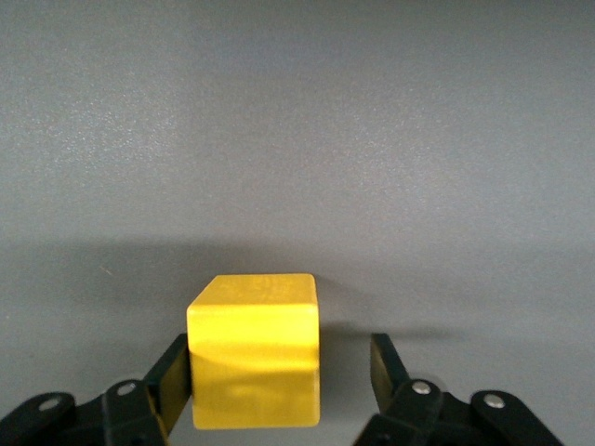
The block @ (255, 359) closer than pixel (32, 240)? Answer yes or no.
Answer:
Yes
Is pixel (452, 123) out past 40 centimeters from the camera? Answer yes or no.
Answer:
No
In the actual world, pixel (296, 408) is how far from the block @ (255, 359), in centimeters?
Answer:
2.4 centimeters
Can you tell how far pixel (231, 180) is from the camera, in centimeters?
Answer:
17.9 centimeters
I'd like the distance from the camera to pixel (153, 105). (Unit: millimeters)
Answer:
176 millimeters
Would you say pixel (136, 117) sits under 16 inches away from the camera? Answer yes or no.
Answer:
Yes
